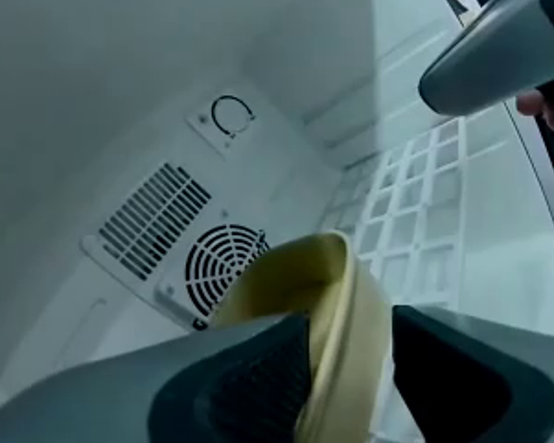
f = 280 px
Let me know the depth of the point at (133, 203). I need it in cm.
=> roughly 20.9 cm
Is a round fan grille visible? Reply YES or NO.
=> YES
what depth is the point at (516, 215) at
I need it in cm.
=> roughly 24.3 cm
